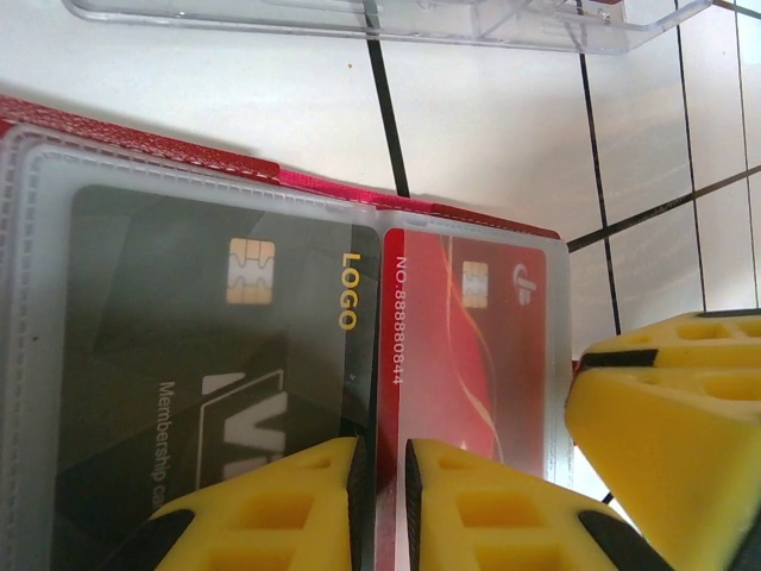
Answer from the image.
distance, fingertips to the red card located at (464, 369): 0.03 m.
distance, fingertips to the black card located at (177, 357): 0.05 m.
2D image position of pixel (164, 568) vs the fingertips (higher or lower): Lower.
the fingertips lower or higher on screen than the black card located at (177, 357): Lower.
